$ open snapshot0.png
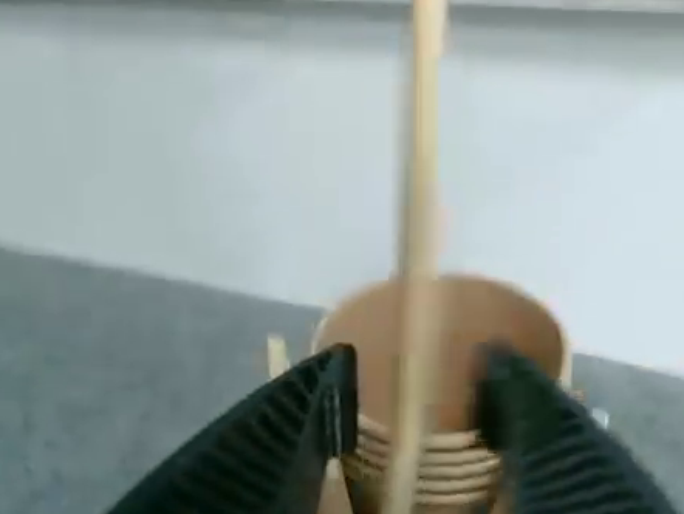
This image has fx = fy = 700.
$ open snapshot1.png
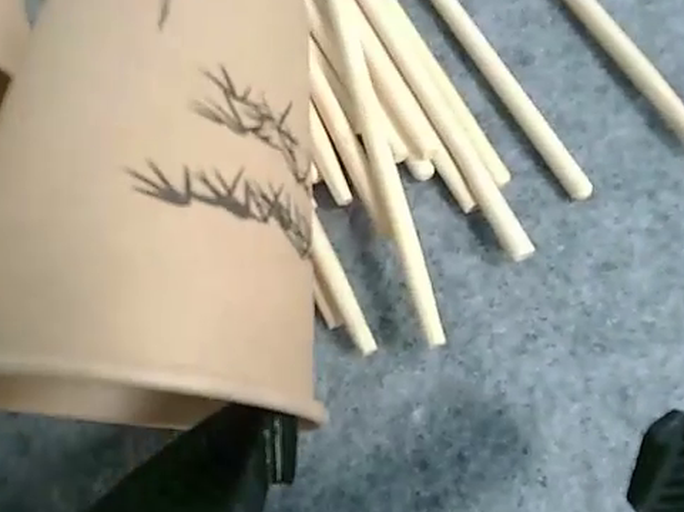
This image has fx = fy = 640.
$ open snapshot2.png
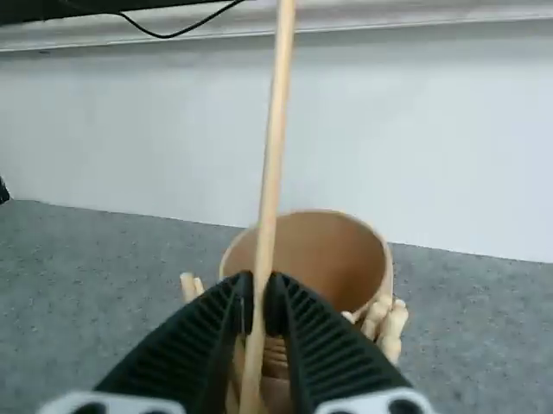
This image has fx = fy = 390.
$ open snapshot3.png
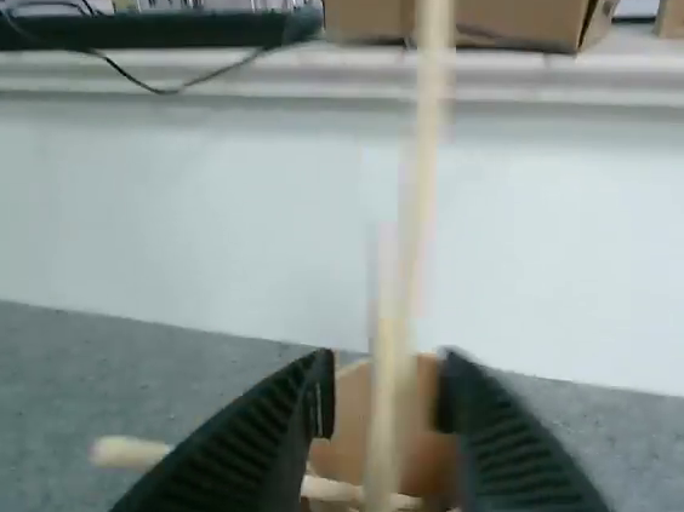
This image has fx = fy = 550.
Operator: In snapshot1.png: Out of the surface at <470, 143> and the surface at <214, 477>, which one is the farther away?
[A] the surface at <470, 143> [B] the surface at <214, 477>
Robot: [A]
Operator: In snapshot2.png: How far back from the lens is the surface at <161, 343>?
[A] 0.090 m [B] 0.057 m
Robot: [A]
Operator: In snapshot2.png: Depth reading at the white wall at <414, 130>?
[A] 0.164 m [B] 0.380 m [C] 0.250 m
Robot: [B]
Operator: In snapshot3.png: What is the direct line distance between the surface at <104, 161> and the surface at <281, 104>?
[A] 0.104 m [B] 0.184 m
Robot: [B]
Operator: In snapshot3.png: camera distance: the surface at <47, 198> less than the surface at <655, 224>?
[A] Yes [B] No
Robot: [B]
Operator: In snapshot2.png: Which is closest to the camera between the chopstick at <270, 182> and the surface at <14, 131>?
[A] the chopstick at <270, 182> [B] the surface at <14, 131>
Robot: [A]
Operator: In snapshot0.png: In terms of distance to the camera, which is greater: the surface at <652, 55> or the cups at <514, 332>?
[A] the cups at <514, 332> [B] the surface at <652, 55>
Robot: [B]
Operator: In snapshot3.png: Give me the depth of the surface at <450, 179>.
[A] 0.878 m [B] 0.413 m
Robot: [B]
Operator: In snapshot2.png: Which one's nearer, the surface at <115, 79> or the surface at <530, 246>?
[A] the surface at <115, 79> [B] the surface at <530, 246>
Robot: [B]
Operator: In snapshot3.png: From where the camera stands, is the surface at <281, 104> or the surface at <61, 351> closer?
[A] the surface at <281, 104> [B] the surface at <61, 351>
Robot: [A]
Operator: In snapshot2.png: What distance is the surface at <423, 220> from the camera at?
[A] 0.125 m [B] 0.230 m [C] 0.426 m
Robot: [C]
